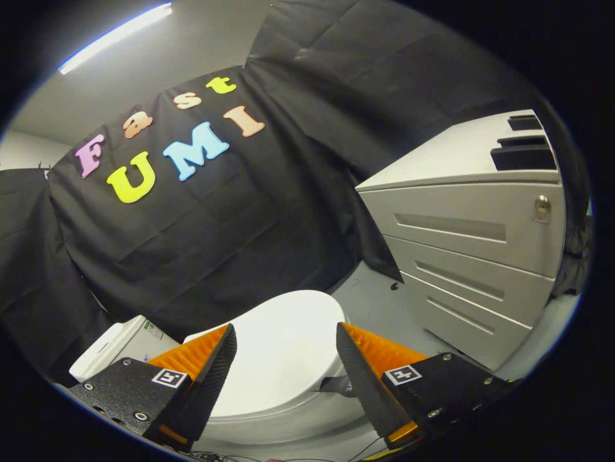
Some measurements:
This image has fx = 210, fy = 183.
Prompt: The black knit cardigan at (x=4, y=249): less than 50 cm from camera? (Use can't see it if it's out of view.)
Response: can't see it

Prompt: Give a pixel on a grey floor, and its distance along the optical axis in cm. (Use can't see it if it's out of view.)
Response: (x=379, y=308), 74.8 cm

